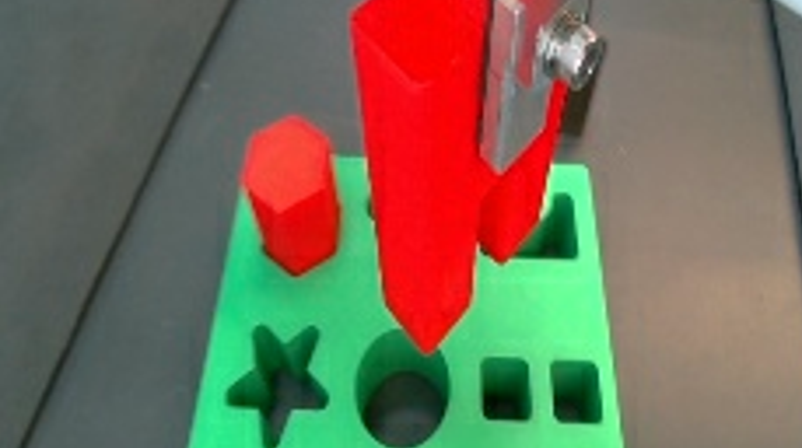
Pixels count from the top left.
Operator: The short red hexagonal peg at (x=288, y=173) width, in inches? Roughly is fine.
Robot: about 2 inches
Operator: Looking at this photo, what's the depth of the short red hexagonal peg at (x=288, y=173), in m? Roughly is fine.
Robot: about 0.30 meters
